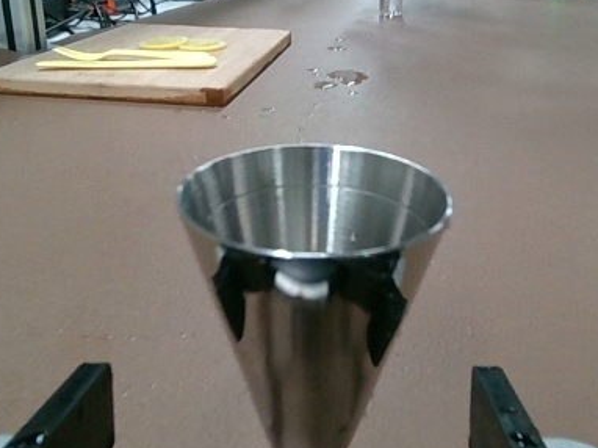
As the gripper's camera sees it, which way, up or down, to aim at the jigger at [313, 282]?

up

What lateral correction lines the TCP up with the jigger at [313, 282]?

8 mm to the right

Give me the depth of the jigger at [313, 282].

89 mm

